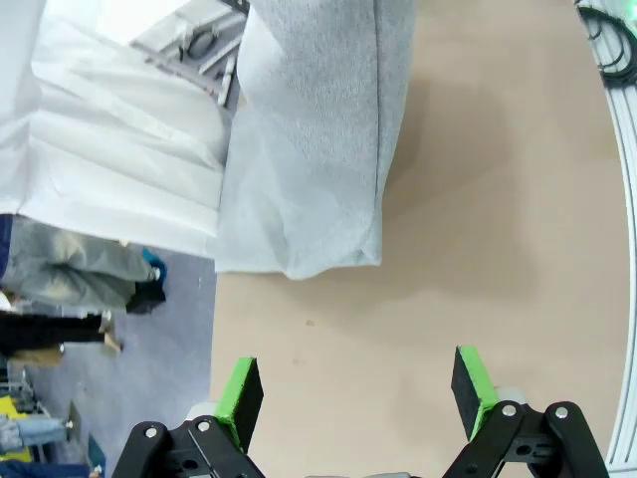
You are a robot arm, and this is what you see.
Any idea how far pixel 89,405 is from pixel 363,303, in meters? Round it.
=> 3.01
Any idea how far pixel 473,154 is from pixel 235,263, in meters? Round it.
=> 0.38
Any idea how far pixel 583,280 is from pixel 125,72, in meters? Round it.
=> 0.71
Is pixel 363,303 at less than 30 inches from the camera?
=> Yes
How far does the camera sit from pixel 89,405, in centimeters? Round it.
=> 235
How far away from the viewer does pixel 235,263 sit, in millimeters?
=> 562
